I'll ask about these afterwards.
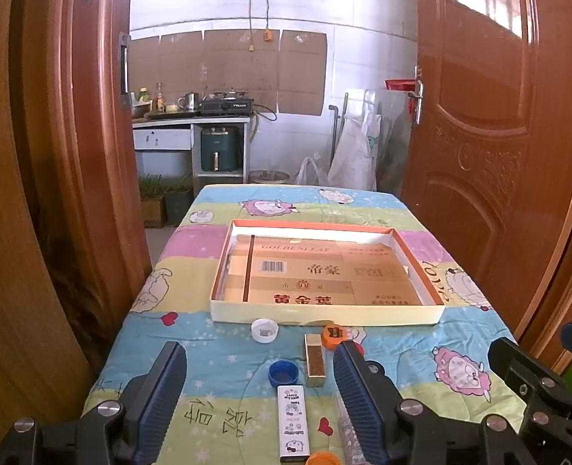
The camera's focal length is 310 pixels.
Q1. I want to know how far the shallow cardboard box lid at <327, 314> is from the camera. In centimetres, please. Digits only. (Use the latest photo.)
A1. 34.9

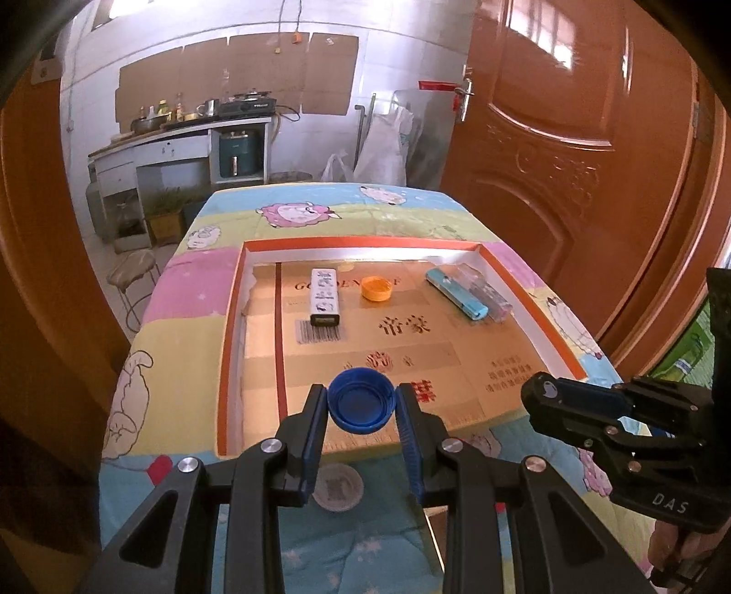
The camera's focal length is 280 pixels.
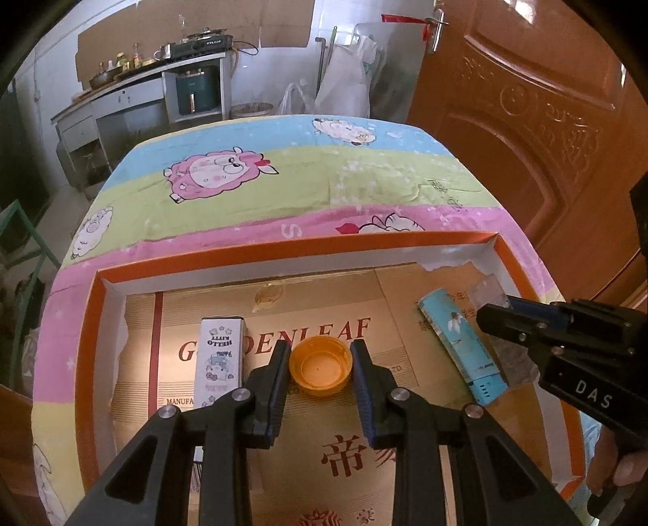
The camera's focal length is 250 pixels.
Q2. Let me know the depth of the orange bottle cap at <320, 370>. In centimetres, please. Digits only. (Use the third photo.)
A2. 11.6

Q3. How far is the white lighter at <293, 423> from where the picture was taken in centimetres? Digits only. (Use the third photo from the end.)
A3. 22.8

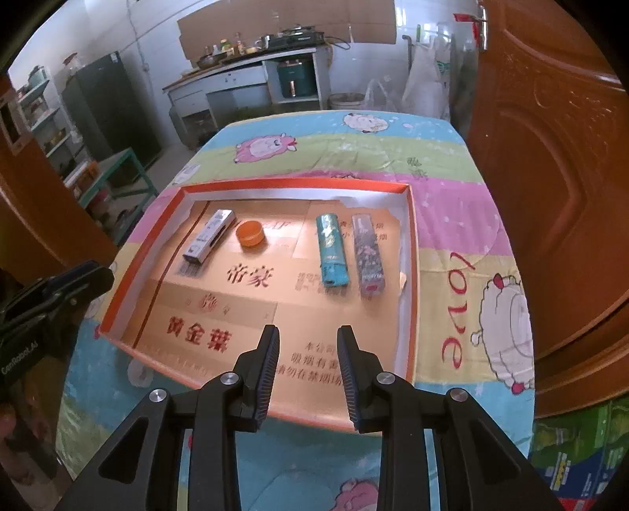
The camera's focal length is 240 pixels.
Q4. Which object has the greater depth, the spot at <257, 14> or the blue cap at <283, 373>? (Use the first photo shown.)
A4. spot at <257, 14>

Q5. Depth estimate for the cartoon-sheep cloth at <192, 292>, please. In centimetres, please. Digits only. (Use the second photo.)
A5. 25.2

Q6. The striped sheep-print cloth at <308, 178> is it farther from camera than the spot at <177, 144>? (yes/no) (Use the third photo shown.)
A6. no

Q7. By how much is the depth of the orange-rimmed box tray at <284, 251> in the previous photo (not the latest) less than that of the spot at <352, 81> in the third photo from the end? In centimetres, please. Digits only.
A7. 129.8

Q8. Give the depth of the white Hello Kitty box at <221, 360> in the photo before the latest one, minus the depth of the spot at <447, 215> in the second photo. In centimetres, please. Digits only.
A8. -39.0

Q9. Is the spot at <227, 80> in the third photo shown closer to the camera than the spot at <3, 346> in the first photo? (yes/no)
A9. no

